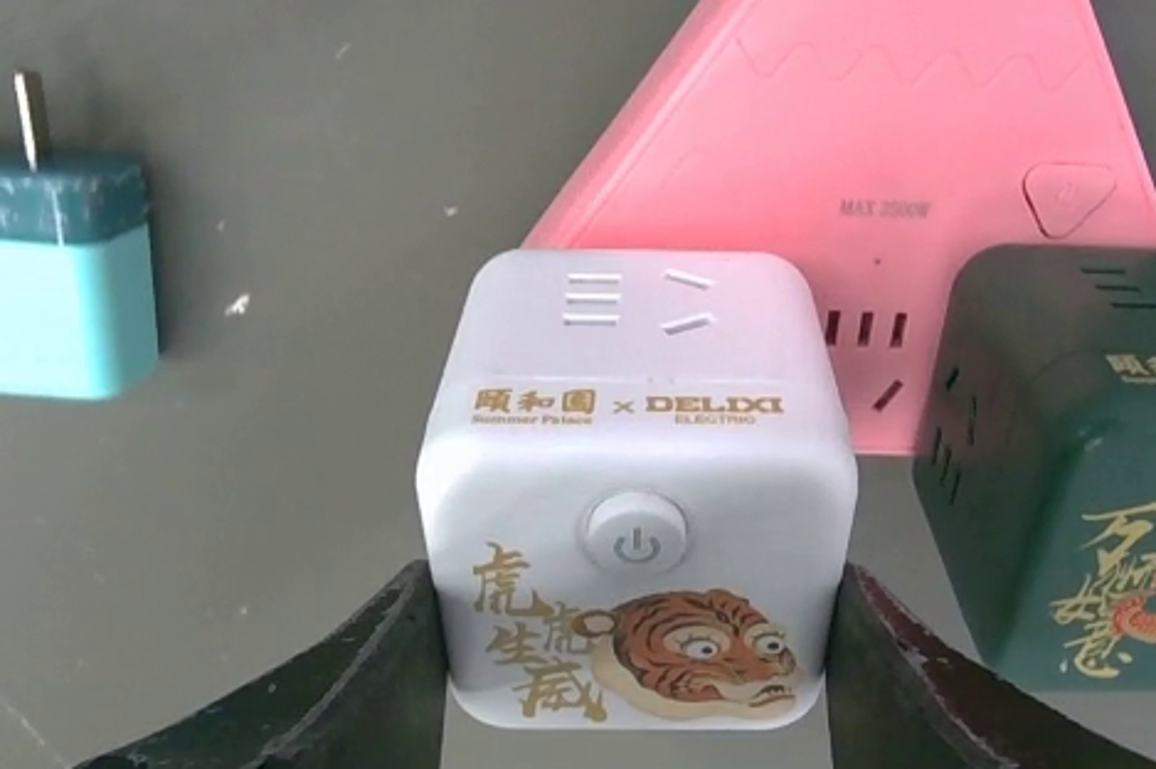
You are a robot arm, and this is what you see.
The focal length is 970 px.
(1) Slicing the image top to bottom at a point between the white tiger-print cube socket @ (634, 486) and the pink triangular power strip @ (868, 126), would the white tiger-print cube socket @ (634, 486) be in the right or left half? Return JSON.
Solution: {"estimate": "left"}
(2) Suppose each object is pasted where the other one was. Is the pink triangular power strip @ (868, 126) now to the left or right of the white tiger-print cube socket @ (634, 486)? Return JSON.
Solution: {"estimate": "left"}
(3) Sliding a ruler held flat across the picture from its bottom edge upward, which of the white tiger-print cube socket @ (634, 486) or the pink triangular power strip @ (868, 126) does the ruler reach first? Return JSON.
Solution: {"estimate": "the white tiger-print cube socket"}
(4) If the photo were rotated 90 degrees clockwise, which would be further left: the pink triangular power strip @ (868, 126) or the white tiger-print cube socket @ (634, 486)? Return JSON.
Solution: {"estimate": "the white tiger-print cube socket"}
